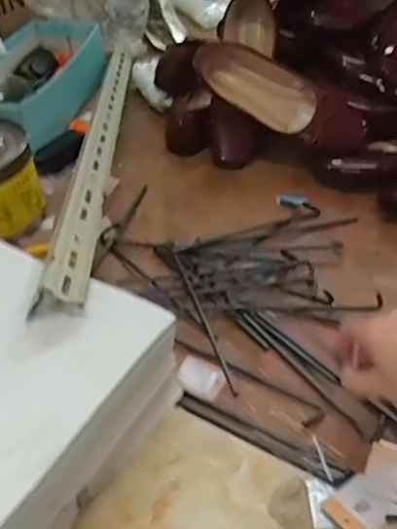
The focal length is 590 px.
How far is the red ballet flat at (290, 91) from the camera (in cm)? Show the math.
Edge pixels: (195, 53), (362, 143)
Real span: about 25.4 cm
Span in the image = sqrt((362 - 195)^2 + (143 - 53)^2) = 190 px
Distance from the camera = focal length * real span / span in the image = 590 * 25.4 / 190 = 78.9 cm
